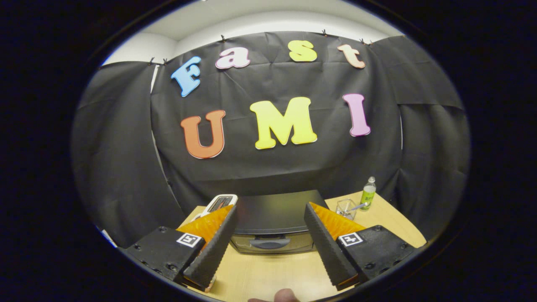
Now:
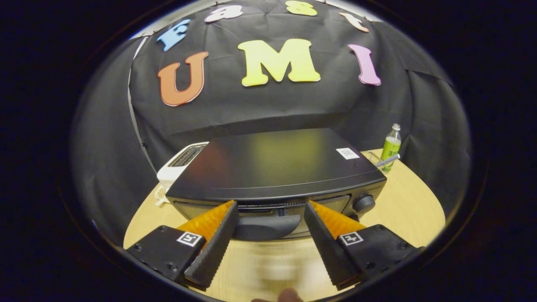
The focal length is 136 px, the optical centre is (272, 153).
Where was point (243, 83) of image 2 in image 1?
[256, 146]
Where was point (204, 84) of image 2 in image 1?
[225, 144]
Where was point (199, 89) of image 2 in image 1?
[221, 148]
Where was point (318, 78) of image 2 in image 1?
[315, 138]
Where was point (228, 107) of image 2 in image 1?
[245, 165]
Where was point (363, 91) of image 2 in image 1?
[354, 143]
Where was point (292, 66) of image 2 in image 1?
[295, 130]
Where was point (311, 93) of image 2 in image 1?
[309, 153]
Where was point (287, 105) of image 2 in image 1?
[291, 164]
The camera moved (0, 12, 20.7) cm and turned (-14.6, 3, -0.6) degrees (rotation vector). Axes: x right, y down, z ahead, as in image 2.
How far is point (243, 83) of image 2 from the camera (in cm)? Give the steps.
Match in image 1: (256, 146)
Lens distortion: too large to triangulate
Depth by eye ≈ 51.1 cm
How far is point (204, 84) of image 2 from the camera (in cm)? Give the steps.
Match in image 1: (225, 144)
Lens distortion: too large to triangulate
Depth by eye ≈ 49.5 cm
